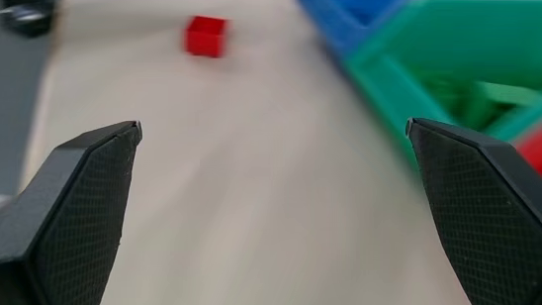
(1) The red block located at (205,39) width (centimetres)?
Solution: 3.1 centimetres.
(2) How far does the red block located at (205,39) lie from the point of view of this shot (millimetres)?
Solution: 303 millimetres.
